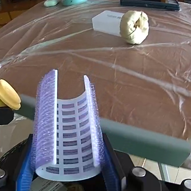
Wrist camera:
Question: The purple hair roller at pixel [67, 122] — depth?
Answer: 0.10m.

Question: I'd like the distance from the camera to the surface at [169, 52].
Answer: 0.27m.

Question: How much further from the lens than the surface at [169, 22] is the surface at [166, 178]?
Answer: 0.40m.

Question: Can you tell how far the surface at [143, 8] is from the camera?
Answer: 0.41m.

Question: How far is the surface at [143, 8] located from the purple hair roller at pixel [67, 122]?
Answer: 0.41m.

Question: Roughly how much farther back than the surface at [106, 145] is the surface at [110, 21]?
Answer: 0.21m.

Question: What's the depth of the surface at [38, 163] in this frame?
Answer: 0.09m.

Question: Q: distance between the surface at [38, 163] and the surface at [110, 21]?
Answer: 0.29m.

